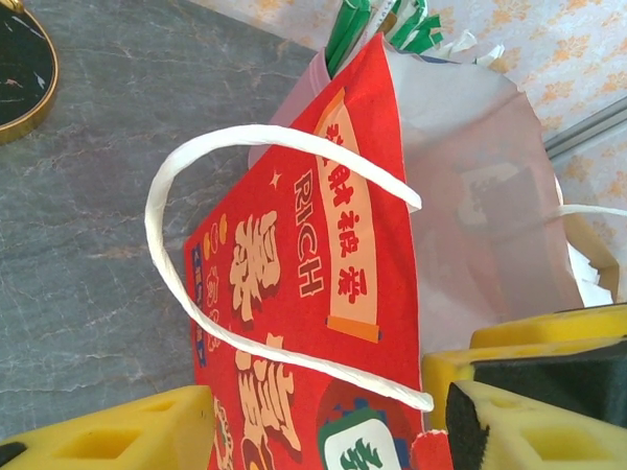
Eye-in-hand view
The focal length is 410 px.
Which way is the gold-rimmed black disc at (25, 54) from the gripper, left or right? Left
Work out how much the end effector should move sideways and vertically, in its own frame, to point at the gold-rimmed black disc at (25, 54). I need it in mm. Left: 248 mm and up: 72 mm
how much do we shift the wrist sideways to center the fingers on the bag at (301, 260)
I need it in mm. Left: 12 mm
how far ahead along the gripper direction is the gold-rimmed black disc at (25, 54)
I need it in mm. 296 mm
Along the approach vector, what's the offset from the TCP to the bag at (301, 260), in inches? 3.6 in
